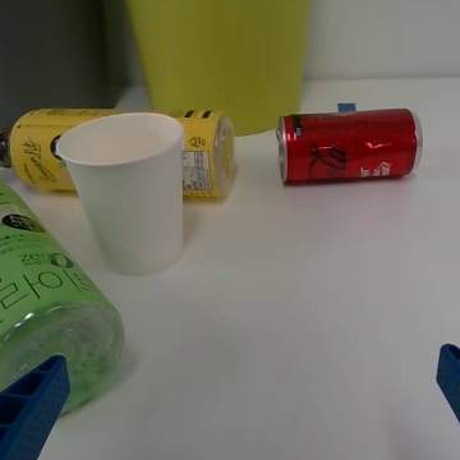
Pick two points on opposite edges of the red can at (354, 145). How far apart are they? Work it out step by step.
True span ≈ 10.6 cm
Endpoints: (279, 151), (420, 141)
Span in the image = √((420 - 279)² + (151 - 141)²) = 141 px
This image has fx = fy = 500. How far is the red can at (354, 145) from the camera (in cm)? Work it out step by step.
Distance from the camera = focal length · true span / span in the image = 500 · 10.6 / 141 = 37.6 cm
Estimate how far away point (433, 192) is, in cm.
38.1
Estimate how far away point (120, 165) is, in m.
0.257
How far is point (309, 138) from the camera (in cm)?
37.0
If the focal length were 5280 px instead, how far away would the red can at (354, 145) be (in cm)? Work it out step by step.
Distance from the camera = focal length · true span / span in the image = 5280 · 10.6 / 141 = 396.9 cm
